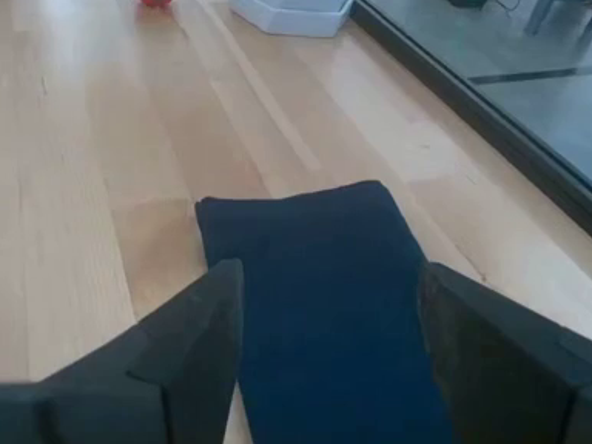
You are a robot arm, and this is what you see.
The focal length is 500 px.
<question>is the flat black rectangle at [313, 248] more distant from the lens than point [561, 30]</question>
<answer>no</answer>
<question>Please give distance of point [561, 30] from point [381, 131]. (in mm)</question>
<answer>3252 mm</answer>
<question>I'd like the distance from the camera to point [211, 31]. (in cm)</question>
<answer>47.6 cm</answer>
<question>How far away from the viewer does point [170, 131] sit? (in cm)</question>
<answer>34.5 cm</answer>
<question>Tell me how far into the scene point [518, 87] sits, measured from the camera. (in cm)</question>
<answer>237.6 cm</answer>
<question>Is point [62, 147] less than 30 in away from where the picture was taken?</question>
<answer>yes</answer>
